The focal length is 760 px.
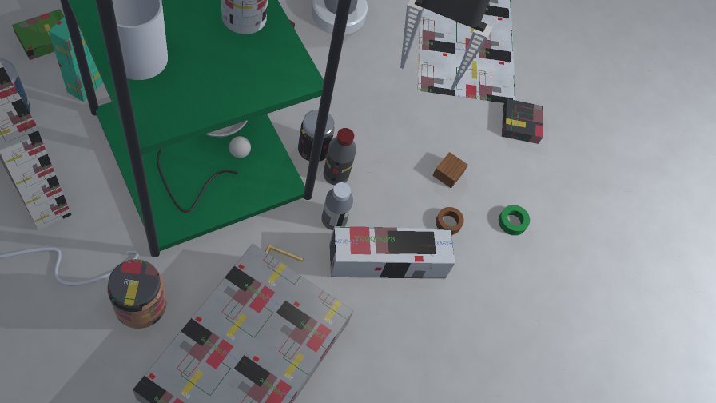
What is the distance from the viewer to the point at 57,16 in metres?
1.49

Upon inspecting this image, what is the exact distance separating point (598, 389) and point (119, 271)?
829mm

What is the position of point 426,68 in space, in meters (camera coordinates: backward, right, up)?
(-1.602, 0.144, 0.280)

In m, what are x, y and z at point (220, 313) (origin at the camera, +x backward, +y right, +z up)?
(-1.221, -0.221, -0.180)

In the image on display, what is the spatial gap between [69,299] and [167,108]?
40.8 centimetres

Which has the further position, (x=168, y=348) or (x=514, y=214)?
(x=514, y=214)

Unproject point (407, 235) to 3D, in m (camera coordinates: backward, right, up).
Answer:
(-1.329, 0.087, -0.059)

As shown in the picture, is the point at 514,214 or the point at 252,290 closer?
the point at 252,290

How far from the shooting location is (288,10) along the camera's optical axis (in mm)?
1621

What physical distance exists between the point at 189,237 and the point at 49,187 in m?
0.24

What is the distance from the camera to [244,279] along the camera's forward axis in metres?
1.25

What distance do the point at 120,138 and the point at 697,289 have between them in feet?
3.67

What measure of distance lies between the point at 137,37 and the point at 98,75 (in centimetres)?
47.9

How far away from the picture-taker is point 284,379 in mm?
1187

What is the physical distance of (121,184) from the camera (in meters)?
1.37

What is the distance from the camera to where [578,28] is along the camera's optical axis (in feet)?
5.66

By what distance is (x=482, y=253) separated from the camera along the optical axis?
1413mm

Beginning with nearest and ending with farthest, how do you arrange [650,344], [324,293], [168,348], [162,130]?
[162,130] < [168,348] < [324,293] < [650,344]

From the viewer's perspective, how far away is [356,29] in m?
1.61

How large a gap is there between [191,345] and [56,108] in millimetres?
554

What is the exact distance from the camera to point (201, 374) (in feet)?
3.84

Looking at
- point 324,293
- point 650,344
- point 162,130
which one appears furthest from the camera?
point 650,344
